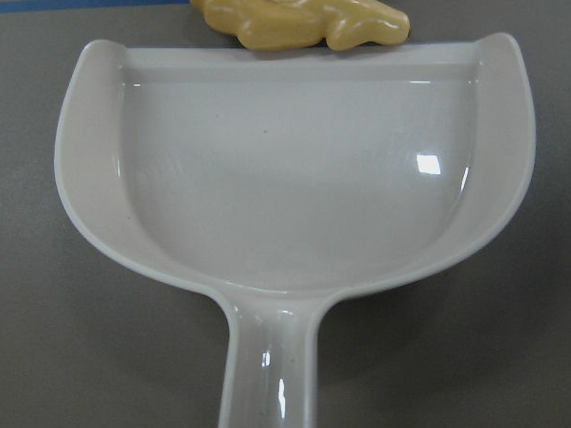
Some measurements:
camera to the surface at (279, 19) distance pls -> Somewhere near 25.4 cm.
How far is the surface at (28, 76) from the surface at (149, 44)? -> It's about 7.9 cm.
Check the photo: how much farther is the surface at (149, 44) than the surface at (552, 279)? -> Roughly 6.5 cm.
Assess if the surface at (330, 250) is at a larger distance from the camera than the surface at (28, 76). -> Nope
